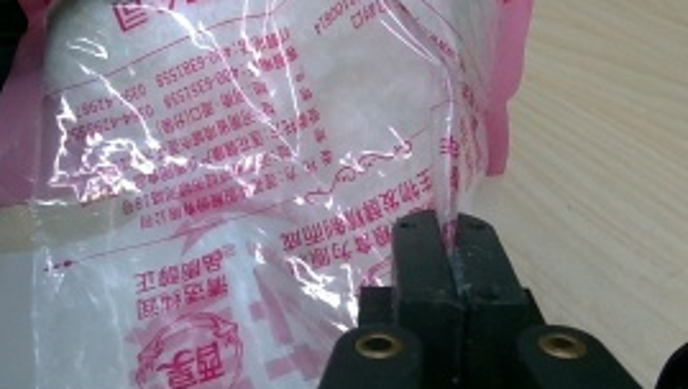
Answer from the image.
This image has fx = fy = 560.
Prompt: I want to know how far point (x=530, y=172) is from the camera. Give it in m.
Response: 0.291 meters or so.

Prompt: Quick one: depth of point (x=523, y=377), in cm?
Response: It's 6.7 centimeters away.

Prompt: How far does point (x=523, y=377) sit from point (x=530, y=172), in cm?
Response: ~24.0 centimeters

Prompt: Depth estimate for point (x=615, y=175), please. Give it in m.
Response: Approximately 0.277 meters.

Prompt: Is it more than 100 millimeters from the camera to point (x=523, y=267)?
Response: yes

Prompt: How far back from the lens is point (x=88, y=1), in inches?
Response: Maybe 7.3 inches.

